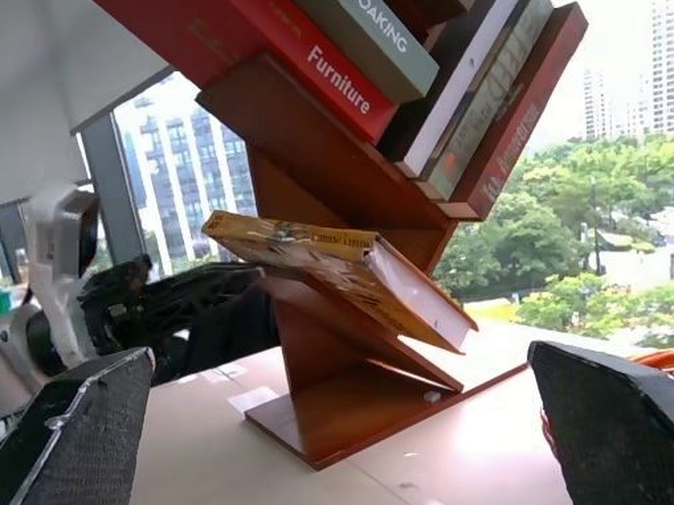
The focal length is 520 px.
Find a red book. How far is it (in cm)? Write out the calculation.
Location: (476, 194)
Opposite edges: (455, 218), (583, 13)
Span in the image = sqrt((583 - 455)^2 + (218 - 13)^2) = 242 px
Real span ≈ 20.4 cm
Distance = focal length * real span / span in the image = 520 * 20.4 / 242 = 43.8 cm
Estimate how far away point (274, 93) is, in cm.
40.8
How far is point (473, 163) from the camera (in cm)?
46.2
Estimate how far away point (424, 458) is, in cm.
46.5
